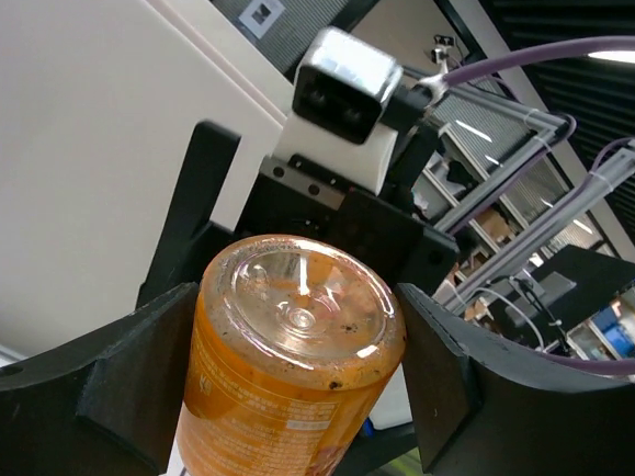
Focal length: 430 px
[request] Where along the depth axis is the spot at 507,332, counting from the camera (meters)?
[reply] 0.725
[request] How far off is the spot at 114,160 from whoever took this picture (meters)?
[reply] 0.610
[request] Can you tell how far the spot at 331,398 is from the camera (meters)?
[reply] 0.108
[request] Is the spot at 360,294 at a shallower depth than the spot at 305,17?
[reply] yes
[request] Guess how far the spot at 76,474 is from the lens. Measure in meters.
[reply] 0.071
